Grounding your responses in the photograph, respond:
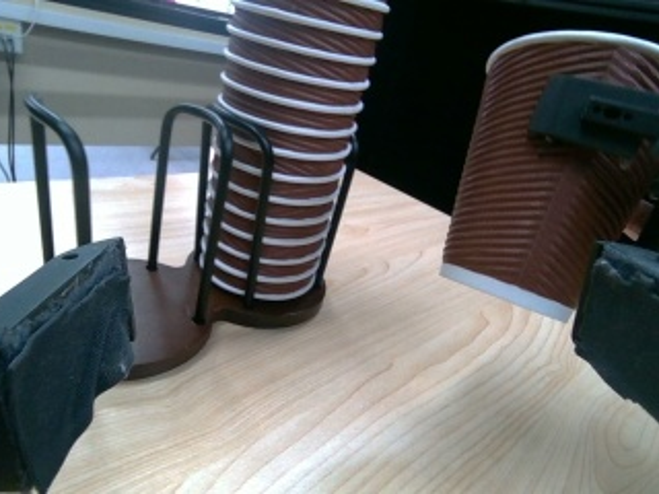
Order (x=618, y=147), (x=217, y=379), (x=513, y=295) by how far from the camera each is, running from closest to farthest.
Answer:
(x=618, y=147) → (x=513, y=295) → (x=217, y=379)

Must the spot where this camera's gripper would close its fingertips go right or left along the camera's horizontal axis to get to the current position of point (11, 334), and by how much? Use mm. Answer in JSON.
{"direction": "left", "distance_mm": 45}

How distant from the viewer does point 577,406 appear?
31.2cm

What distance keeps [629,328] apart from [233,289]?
246 mm

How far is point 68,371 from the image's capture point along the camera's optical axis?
2.65 inches

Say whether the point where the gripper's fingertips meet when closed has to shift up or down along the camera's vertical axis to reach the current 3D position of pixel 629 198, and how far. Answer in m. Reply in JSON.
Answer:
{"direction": "up", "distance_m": 0.021}

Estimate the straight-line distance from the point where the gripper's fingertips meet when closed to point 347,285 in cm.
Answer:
27.2

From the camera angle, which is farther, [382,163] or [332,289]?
[382,163]

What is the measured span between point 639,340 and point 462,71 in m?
1.230

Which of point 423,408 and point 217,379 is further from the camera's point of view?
point 423,408

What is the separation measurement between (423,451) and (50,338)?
22.2 centimetres

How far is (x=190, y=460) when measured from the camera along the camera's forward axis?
0.658 feet

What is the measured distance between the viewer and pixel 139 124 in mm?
1519

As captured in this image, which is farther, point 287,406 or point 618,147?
point 287,406

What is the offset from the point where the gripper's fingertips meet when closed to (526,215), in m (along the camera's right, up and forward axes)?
(0.077, 0.015, 0.076)

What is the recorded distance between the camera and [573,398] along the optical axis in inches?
12.56

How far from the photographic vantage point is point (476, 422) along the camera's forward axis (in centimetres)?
27.2

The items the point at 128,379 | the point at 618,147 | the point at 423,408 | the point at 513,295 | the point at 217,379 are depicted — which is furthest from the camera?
the point at 423,408

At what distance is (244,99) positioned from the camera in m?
0.248

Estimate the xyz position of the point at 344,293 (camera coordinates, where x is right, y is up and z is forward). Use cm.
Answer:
(1.2, -3.8, 36.8)

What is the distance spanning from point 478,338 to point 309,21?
0.263 metres

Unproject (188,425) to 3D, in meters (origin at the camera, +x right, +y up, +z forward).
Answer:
(-0.070, -0.088, 0.217)

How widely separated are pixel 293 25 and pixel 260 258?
5.31 inches

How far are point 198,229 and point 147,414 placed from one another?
140mm

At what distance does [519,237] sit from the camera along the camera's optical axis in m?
0.190

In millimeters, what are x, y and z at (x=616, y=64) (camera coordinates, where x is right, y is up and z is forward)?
(108, 69, 173)

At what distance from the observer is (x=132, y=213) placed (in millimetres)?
399
